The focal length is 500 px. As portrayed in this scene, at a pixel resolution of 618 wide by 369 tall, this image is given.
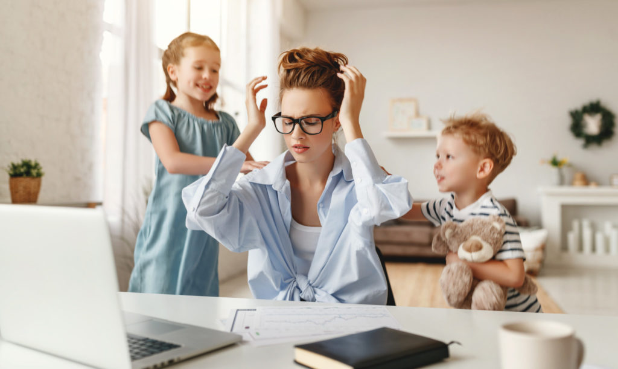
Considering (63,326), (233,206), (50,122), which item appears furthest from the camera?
(50,122)

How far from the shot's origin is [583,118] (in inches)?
236

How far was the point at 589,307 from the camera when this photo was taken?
3.58 meters

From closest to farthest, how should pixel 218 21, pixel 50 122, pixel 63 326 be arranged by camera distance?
pixel 63 326
pixel 50 122
pixel 218 21

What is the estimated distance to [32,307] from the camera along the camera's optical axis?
689mm

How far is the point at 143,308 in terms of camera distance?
1.03m

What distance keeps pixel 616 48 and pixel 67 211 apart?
6.94 meters

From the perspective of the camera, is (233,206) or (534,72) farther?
(534,72)

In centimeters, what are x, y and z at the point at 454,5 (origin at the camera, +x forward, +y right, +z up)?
(641, 186, 229)

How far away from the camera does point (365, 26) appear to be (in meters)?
6.68

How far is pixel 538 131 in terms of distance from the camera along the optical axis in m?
6.19

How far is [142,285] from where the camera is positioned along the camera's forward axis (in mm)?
1648

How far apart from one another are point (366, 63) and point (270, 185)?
5611mm

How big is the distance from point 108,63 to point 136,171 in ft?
2.32

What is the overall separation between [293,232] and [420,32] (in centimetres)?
575

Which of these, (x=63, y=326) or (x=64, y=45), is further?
(x=64, y=45)

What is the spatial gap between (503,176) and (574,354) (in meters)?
6.21

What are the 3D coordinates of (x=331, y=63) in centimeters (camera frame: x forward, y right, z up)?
(137, 6, 33)

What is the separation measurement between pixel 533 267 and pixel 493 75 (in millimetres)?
2607

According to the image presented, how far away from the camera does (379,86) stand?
6.61m

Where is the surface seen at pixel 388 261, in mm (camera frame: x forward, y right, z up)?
(5766, 921, -890)

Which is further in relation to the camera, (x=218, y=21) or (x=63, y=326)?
(x=218, y=21)

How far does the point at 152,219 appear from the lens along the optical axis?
167 cm
